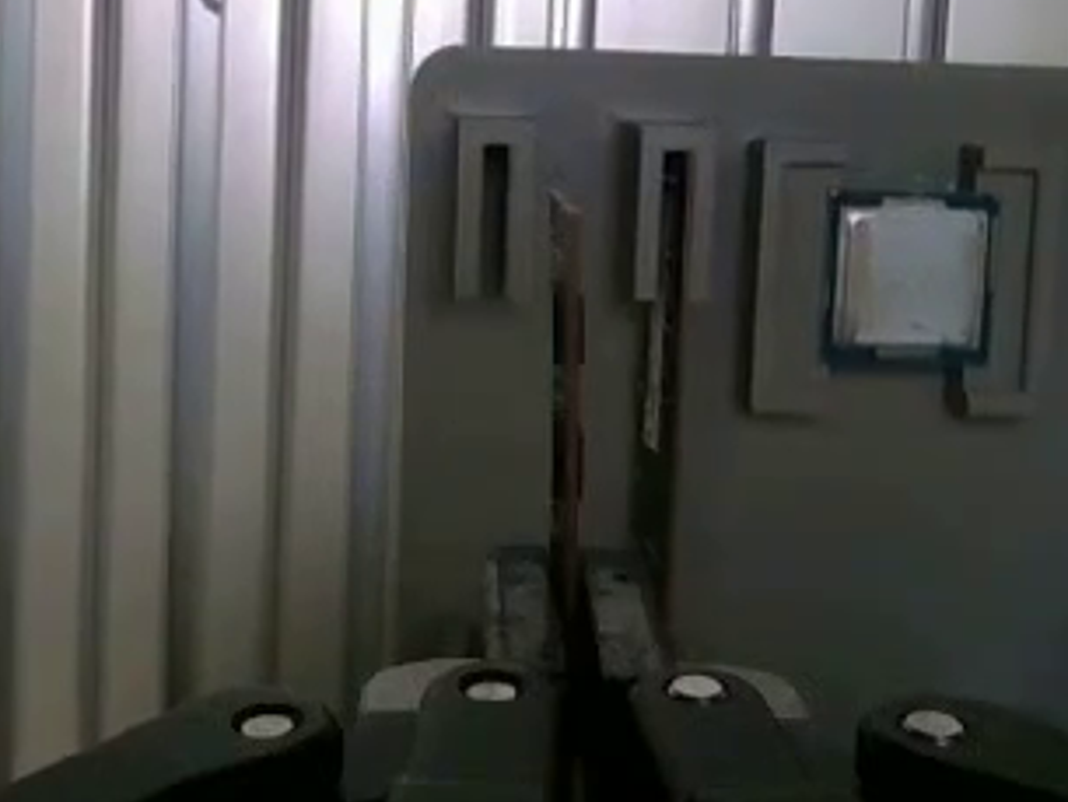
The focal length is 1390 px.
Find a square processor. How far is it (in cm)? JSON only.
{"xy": [905, 302], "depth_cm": 28.9}
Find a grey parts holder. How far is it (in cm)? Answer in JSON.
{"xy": [891, 530], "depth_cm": 30.5}
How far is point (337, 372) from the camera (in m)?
0.302
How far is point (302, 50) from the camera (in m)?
0.296
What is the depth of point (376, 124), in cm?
29.8
